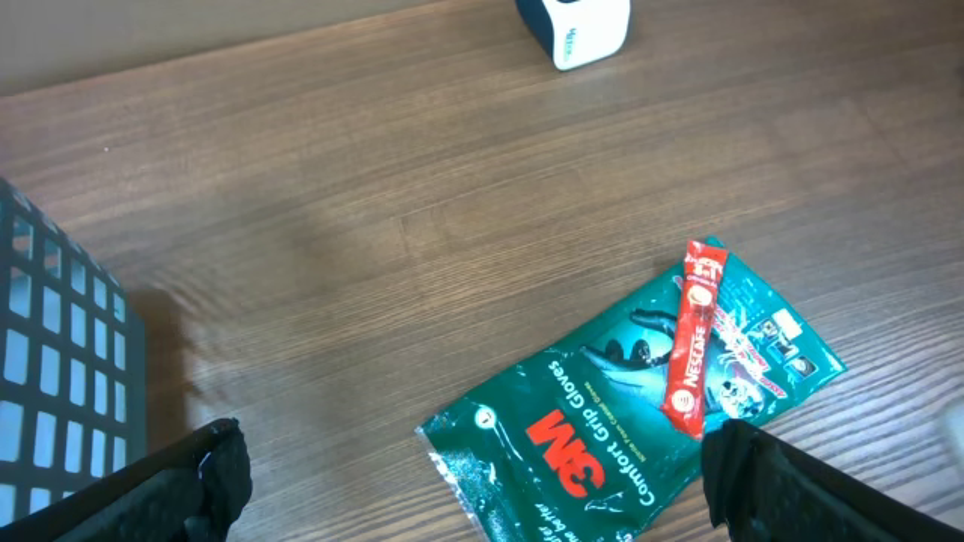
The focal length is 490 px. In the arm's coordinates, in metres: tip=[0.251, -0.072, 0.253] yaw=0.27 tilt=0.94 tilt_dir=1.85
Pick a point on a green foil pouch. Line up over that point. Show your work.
Green foil pouch: at (564, 458)
Going straight down, the gripper lands at: (483, 501)
Error right in the image ≈ 0.053 m
Error up in the image ≈ 0.027 m
Image right, in the arm's axes = (cos(yaw), sin(yaw)) = (cos(0.27), sin(0.27)) = (0.964, 0.267)
Image up, in the arm's axes = (-sin(yaw), cos(yaw)) = (-0.267, 0.964)
Move = error right × image right + error up × image up = 0.053 × (0.964, 0.267) + 0.027 × (-0.267, 0.964) = (0.044, 0.040) m
Target = tip + move = (0.251, -0.072) + (0.044, 0.040) = (0.295, -0.032) m
Distance to move = √(0.044² + 0.040²) = 0.059 m
Lined up to begin with (within 0.02 m)? 0.059 ≥ 0.02, so no
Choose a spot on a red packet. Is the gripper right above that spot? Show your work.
Red packet: at (684, 404)
Going straight down, the gripper lands at: (483, 501)
Error right in the image ≈ 0.140 m
Error up in the image ≈ 0.064 m
Image right, in the arm's axes = (cos(yaw), sin(yaw)) = (cos(0.27), sin(0.27)) = (0.964, 0.267)
Image up, in the arm's axes = (-sin(yaw), cos(yaw)) = (-0.267, 0.964)
Move = error right × image right + error up × image up = 0.140 × (0.964, 0.267) + 0.064 × (-0.267, 0.964) = (0.118, 0.099) m
Target = tip + move = (0.251, -0.072) + (0.118, 0.099) = (0.369, 0.027) m
Distance to move = √(0.118² + 0.099²) = 0.154 m
Lined up (within 0.02 m)? 0.154 ≥ 0.02, so no
